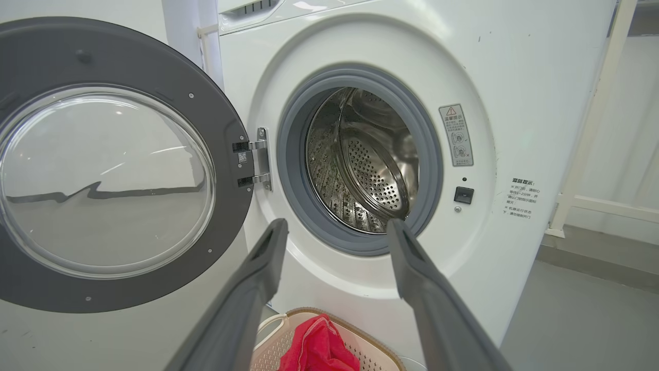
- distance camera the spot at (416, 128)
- 35.0 cm
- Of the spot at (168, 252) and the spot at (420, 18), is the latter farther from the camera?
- no
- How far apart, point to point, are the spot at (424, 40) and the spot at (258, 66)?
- 30.8 cm
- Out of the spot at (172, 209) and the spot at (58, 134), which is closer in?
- the spot at (58, 134)
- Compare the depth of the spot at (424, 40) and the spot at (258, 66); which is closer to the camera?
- the spot at (424, 40)
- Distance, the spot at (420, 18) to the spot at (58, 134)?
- 49.4 cm
